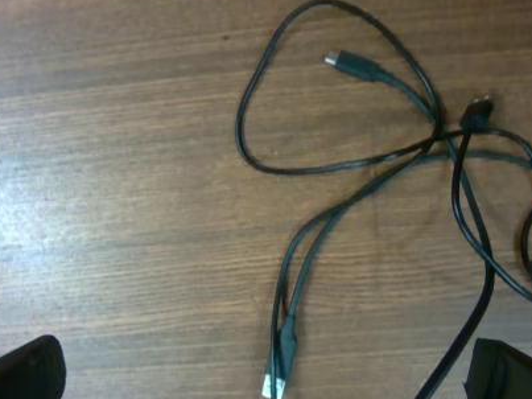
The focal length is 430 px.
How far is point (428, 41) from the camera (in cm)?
25.7
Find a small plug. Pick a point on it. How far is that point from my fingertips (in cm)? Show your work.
Where the fingertips would meet: pixel (272, 359), depth: about 9.5 cm
Small plug: pixel (478, 111), depth: about 24.0 cm
Forward = object depth - fingertip depth = 24.0 - 9.5 = 14.5 cm
Right of the fingertips: about 11.6 cm
Down from the fingertips: about -8.6 cm
Distance = sqrt(forward^2 + right^2 + down^2) = sqrt(14.5^2 + 11.6^2 + (-8.6)^2) = 20.5 cm
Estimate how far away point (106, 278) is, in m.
0.258
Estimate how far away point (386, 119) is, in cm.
25.6
